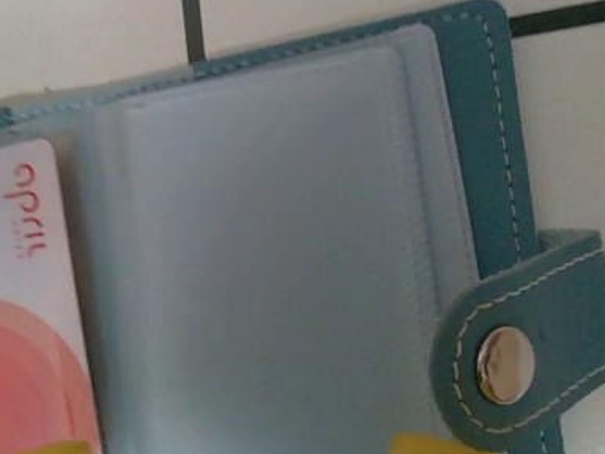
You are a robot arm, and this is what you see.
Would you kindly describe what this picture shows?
An open card holder with clear plastic sleeves lies on a light surface with dark lines, with a card tucked in on the left and a snap-fastening strap on the right.
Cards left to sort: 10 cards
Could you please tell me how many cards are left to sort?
There are 10 cards left to sort.
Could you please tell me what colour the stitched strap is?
The strap is teal.
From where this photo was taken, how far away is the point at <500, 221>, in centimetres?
roughly 11.6 cm
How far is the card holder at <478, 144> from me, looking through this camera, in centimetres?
roughly 11.7 cm
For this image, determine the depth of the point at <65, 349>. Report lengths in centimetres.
roughly 12.6 cm
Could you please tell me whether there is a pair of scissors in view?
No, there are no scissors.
